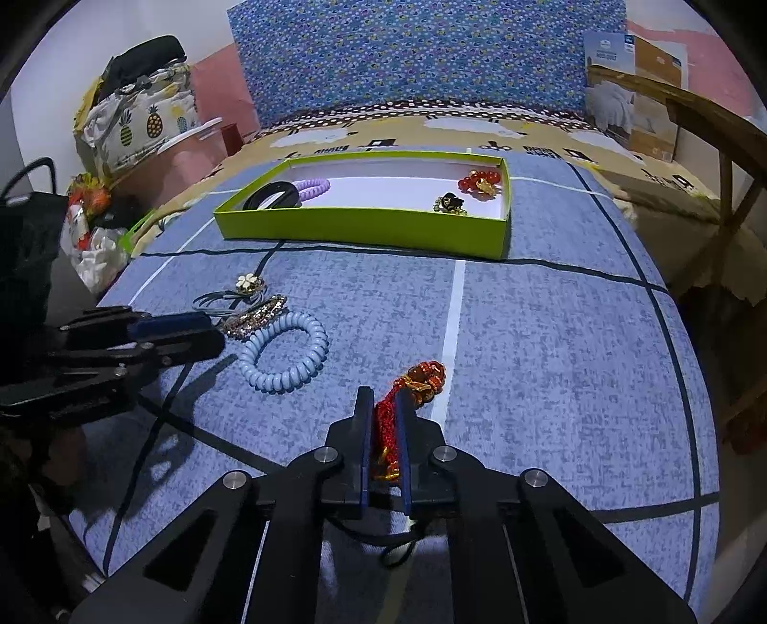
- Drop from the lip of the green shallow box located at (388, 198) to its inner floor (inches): 1.2
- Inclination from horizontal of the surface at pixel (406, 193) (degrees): 0
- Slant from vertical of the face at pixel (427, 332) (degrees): 90
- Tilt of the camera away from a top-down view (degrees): 44
